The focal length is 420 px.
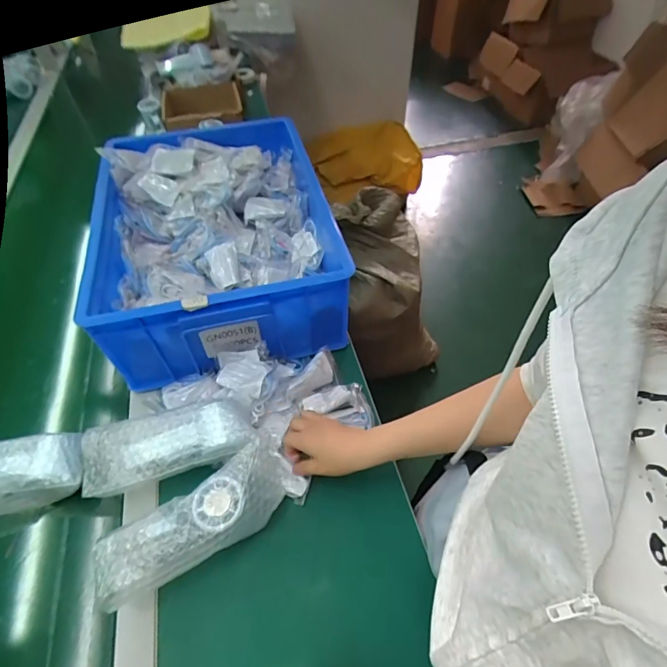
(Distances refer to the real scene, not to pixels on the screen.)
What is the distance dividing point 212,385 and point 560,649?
48.5 centimetres

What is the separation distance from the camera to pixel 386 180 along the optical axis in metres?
1.974

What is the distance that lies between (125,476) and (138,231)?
0.379 metres

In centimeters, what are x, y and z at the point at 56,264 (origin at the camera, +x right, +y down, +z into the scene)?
(-83.3, -20.9, 127.9)

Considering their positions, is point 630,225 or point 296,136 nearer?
point 630,225

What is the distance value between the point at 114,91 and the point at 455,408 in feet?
3.559

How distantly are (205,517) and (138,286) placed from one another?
35.1cm

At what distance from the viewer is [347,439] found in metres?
0.481

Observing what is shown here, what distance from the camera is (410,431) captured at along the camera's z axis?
0.457m

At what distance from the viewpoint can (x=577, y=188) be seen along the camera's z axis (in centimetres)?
222.5

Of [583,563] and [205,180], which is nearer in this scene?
[583,563]

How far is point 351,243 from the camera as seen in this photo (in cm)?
115.7

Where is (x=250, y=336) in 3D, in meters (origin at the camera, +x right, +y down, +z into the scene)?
(-0.117, 0.004, 0.599)

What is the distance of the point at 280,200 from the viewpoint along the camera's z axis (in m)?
0.713

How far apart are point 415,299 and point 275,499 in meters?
0.818

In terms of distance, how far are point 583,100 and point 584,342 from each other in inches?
104.21

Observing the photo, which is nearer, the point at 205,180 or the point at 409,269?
the point at 205,180

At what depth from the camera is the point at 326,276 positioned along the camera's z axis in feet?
1.758

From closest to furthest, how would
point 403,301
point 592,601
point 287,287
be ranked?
point 592,601, point 287,287, point 403,301

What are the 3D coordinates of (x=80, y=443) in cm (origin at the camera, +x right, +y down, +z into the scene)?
(-30.7, 13.3, 51.5)

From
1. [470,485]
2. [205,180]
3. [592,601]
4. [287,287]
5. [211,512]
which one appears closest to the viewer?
[592,601]

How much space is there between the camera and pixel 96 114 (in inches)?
42.44

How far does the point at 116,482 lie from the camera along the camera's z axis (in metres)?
0.478
